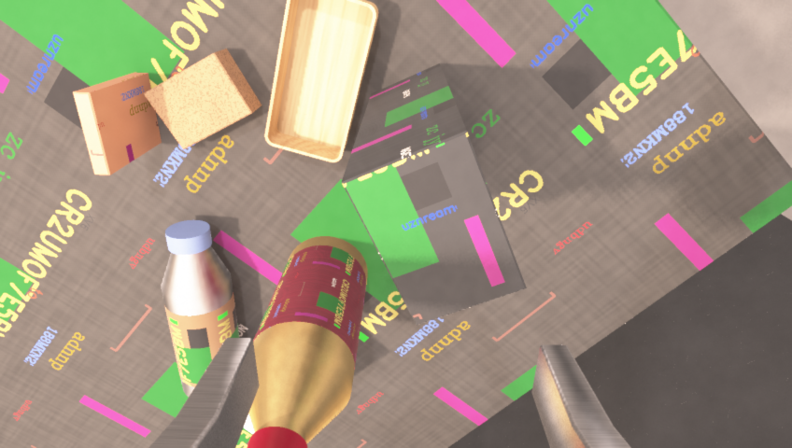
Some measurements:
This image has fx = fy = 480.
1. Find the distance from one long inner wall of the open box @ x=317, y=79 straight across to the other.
4.8 centimeters
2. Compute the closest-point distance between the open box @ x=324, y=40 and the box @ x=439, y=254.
0.8 centimeters
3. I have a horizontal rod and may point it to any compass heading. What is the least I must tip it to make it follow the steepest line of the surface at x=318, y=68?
0 degrees
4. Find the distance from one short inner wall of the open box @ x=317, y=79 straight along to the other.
9.7 centimeters
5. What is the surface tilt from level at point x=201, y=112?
0 degrees
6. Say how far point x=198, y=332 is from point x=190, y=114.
16.1 centimeters
